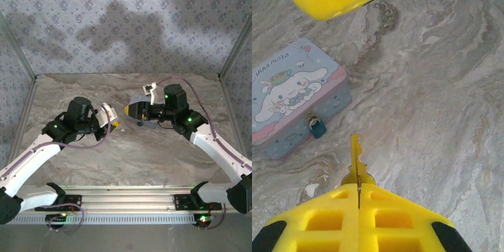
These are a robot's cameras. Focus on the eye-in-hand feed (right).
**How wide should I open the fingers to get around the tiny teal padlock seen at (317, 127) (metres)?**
0.025

